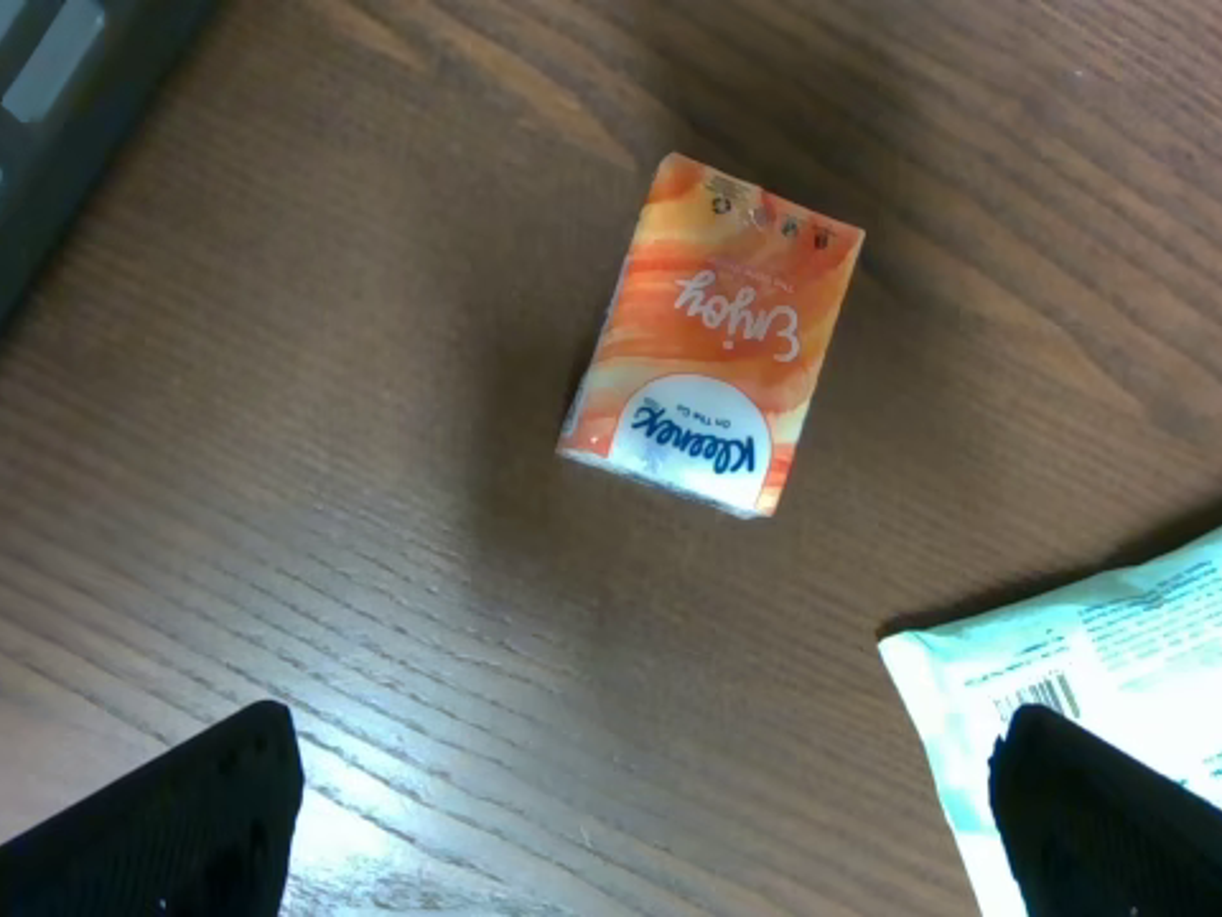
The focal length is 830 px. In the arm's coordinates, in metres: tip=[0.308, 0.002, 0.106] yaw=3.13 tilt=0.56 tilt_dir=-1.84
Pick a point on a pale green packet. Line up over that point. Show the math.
Pale green packet: at (1197, 650)
Spot straight below the gripper: (563, 627)
Error right in the picture ≈ 0.160 m
Error up in the picture ≈ -0.004 m
Picture right, in the arm's axes = (cos(yaw), sin(yaw)) = (cos(3.13), sin(3.13)) = (-1.000, 0.012)
Picture up, in the arm's axes = (-sin(yaw), cos(yaw)) = (-0.012, -1.000)
Move = error right · picture right + error up · picture up = 0.160 · (-1.000, 0.012) + (-0.004) · (-0.012, -1.000) = (-0.160, 0.006) m
Target = tip + move = (0.308, 0.002) + (-0.160, 0.006) = (0.148, 0.008) m
Distance to move = √((-0.160)² + 0.006²) = 0.160 m
Lined up before moving (within 0.02 m)? 0.160 ≥ 0.02, so no
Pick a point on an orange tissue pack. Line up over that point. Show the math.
Orange tissue pack: at (688, 416)
Spot straight below the gripper: (563, 627)
Error right in the picture ≈ 0.026 m
Error up in the picture ≈ 0.051 m
Picture right, in the arm's axes = (cos(yaw), sin(yaw)) = (cos(3.13), sin(3.13)) = (-1.000, 0.012)
Picture up, in the arm's axes = (-sin(yaw), cos(yaw)) = (-0.012, -1.000)
Move = error right · picture right + error up · picture up = 0.026 · (-1.000, 0.012) + 0.051 · (-0.012, -1.000) = (-0.027, -0.051) m
Target = tip + move = (0.308, 0.002) + (-0.027, -0.051) = (0.281, -0.049) m
Distance to move = √((-0.027)² + (-0.051)²) = 0.058 m
Lined up before moving (within 0.02 m)? 0.058 ≥ 0.02, so no
